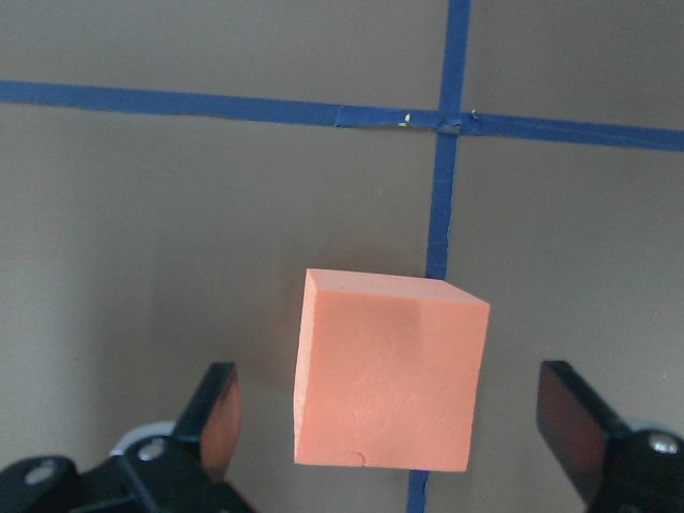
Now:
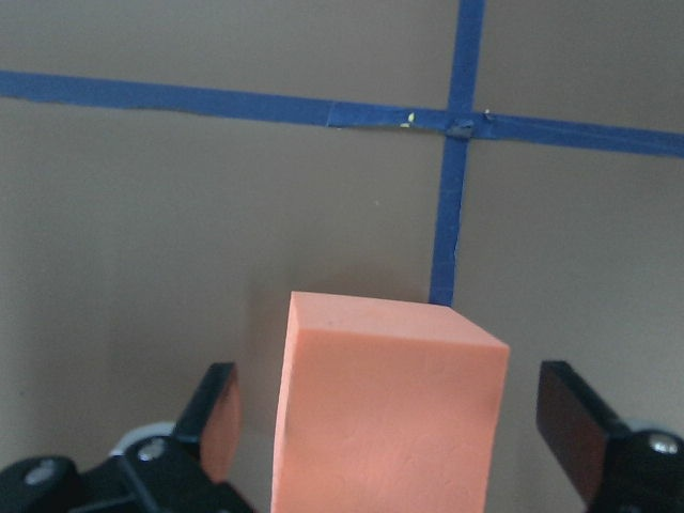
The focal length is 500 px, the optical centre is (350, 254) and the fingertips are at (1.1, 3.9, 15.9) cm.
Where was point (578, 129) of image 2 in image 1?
[555, 126]
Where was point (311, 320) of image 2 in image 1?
[326, 284]
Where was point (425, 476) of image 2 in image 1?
[422, 411]
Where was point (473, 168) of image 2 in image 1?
[462, 160]
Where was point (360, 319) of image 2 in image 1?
[366, 286]
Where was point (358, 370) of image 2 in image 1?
[365, 324]
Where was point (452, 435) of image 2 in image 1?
[443, 377]
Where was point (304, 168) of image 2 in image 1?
[316, 163]
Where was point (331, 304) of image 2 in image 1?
[342, 275]
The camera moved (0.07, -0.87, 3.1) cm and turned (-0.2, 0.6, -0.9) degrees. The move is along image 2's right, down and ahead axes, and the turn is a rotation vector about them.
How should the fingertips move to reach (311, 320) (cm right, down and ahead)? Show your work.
Same point in image 1: (326, 284)
Lens distortion: small
Corrected for the turn = (326, 284) rotated by (0.2, -0.6, 0.9) degrees = (320, 282)
Shift in y = 282 − 320 = -38 px
Pixels from centre = 282 − 254 = 28 px
Depth = (focal length × move down − pixels from centre × move ahead) / shift = (500 × (-0.87) − 28 × 3.1) / (-38) = (-435 − 86.8) / (-38) = -521.8 / (-38) = 13.7 cm
Right of the camera = (x − centre x) × depth / focal length = (311 − 350) × 13.7 / 500 = -1.1 cm
Down from the camera = (y − centre y) × depth / focal length = (320 − 254) × 13.7 / 500 = 1.8 cm
Offset = (right, down, depth) − fingertips = (-1.1, 1.8, 13.7) − (1.1, 3.9, 15.9) = (-2.2, -2.1, -2.2) cm
Is that point where the fingertips would close? no
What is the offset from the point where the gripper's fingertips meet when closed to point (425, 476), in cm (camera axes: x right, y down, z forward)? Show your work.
Same point in image 1: (422, 411)
Lens distortion: small
Corrected for the turn = (422, 411) rotated by (0.2, -0.6, 0.9) degrees = (414, 410)
Shift in y = 410 − 476 = -66 px
Pixels from centre = 410 − 254 = 156 px
Depth = (focal length × move down − pixels from centre × move ahead) / shift = (500 × (-0.87) − 156 × 3.1) / (-66) = (-435 − 483.6) / (-66) = -918.6 / (-66) = 13.9 cm
Right of the camera = (x − centre x) × depth / focal length = (425 − 350) × 13.9 / 500 = 2.1 cm
Down from the camera = (y − centre y) × depth / focal length = (476 − 254) × 13.9 / 500 = 6.2 cm
Offset = (right, down, depth) − fingertips = (2.1, 6.2, 13.9) − (1.1, 3.9, 15.9) = (1.0, 2.3, -2.0) cm
Is that point where the fingertips would close? no
